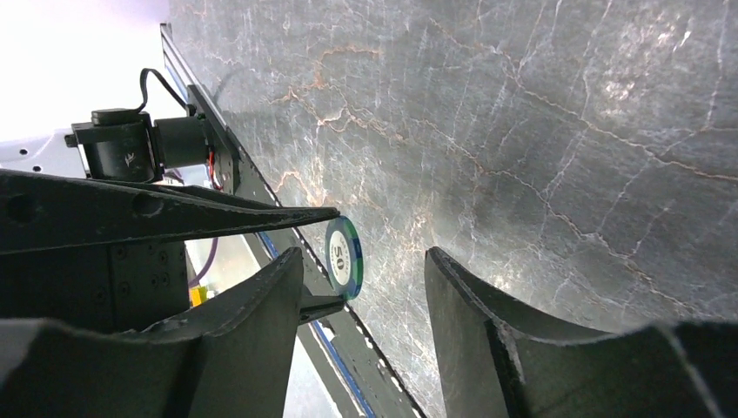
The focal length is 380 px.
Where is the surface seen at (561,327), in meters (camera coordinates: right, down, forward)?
(0.036, 0.022, 0.070)

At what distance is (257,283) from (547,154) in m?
0.10

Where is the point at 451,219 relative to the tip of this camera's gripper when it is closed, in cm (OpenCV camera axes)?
(4.0, -1.3, 2.4)

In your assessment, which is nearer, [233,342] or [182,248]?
[233,342]

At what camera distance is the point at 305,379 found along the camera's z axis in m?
0.39

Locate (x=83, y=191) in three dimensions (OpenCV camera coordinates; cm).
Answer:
(-8.5, -0.6, 11.2)

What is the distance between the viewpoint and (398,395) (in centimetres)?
24.8

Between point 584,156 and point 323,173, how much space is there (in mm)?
180

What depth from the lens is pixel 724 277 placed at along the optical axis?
0.10m

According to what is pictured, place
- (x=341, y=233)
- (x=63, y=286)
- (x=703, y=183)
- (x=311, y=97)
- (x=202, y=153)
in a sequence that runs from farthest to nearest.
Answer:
(x=202, y=153), (x=311, y=97), (x=341, y=233), (x=63, y=286), (x=703, y=183)

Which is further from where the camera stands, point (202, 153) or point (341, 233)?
point (202, 153)

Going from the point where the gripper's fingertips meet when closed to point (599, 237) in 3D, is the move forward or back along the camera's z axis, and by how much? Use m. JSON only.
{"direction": "back", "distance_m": 0.029}

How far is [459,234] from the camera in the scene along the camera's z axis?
17.2cm

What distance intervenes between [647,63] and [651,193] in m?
0.04

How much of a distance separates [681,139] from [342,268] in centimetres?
13.0

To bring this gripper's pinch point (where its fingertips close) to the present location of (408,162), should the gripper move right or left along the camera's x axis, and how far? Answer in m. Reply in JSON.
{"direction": "right", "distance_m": 0.022}

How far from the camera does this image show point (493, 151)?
0.482ft

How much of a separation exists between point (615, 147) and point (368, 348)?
8.29 inches

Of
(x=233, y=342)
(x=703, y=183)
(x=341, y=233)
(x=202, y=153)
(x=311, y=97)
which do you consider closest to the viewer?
(x=233, y=342)

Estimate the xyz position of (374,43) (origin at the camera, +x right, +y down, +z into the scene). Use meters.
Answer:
(0.004, -0.085, 0.191)

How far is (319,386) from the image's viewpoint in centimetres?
36.2

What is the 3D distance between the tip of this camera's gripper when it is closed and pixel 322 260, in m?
0.16

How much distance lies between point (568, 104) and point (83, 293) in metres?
0.17

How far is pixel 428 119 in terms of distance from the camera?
0.563 feet

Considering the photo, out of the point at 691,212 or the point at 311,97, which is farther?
the point at 311,97

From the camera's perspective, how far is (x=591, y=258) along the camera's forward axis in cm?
12.4

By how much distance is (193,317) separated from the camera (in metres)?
0.08
